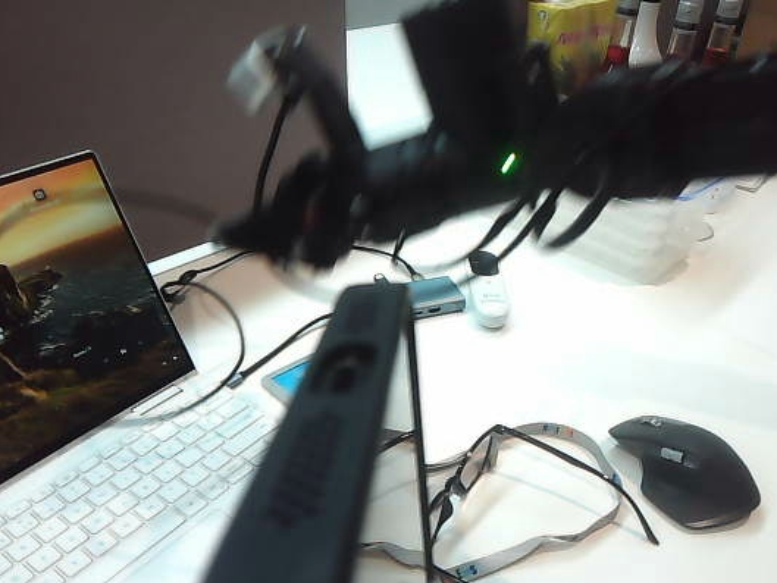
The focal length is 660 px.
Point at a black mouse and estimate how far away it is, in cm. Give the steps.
Position in the image: (686, 470)
Edge pixels: (660, 417), (721, 528)
Size in the image = √((721 − 660)² + (528 − 417)²) = 127 px
Physical size ≈ 9.7 cm
Depth = focal length × physical size ÷ size in the image = 660 × 9.7 ÷ 127 = 50.4 cm
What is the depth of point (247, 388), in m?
0.593
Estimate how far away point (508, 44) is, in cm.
33.5
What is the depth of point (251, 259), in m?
0.767
